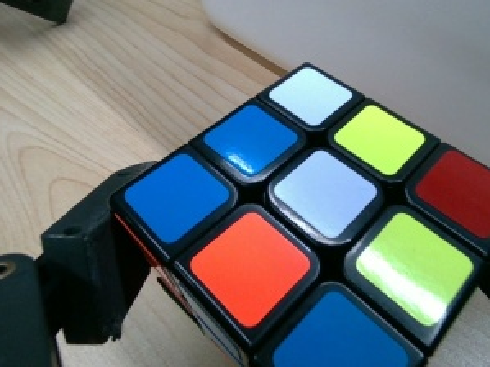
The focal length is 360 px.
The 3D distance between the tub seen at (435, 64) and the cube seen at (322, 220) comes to 0.083m.
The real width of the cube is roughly 0.018m.
